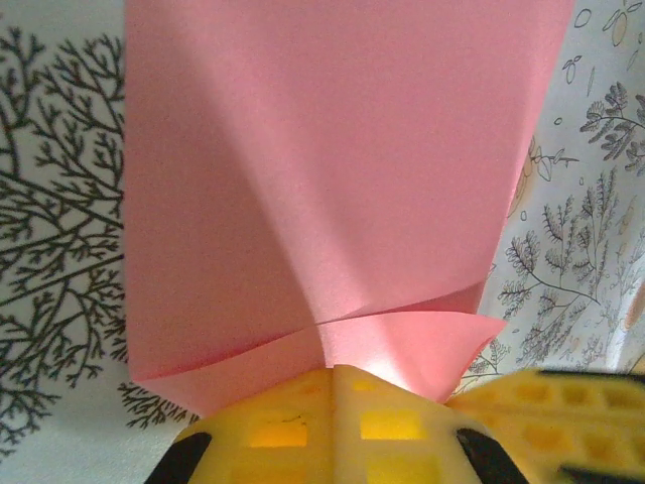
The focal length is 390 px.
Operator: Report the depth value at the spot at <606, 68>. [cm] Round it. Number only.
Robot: 13
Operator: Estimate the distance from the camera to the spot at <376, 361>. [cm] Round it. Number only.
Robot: 10
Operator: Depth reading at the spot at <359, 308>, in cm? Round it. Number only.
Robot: 9
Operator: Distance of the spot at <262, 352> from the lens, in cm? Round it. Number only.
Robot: 8
